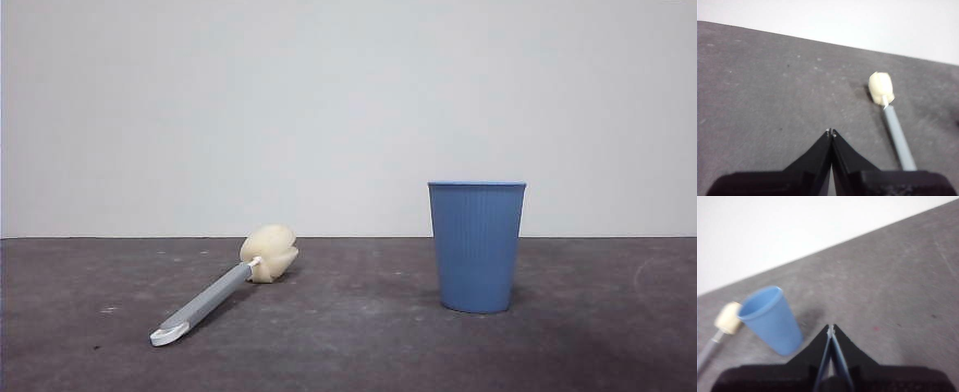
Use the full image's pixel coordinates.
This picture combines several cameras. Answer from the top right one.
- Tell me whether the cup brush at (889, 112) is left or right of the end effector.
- From what I can see, right.
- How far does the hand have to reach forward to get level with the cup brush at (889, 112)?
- That'd be 8.9 in.
